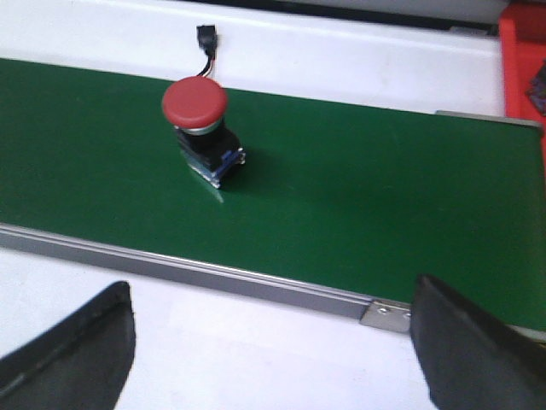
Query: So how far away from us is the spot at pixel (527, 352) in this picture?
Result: about 7.6 cm
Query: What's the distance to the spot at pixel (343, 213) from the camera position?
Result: about 29.0 cm
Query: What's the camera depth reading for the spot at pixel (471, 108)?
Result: about 40.7 cm
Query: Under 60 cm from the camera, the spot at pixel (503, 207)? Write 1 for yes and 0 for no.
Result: 1
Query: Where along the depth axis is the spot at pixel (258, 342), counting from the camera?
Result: about 31.8 cm
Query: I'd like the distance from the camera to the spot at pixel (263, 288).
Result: about 29.0 cm
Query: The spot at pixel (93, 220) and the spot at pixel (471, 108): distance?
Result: about 35.1 cm
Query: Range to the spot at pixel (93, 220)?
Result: about 29.6 cm
